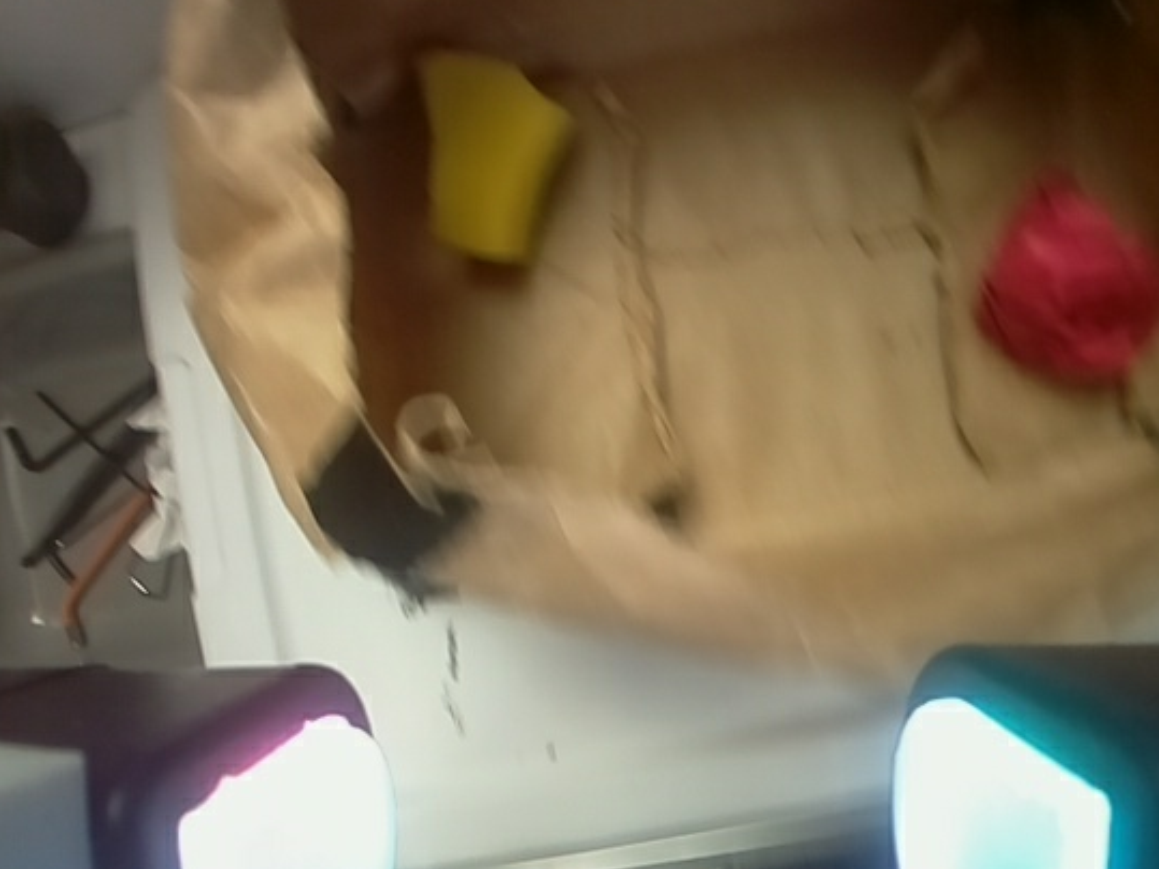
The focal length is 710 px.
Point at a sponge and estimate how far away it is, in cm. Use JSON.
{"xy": [502, 136], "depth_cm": 24.2}
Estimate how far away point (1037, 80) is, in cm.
22.9
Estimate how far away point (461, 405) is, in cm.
25.9
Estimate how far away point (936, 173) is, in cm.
24.3
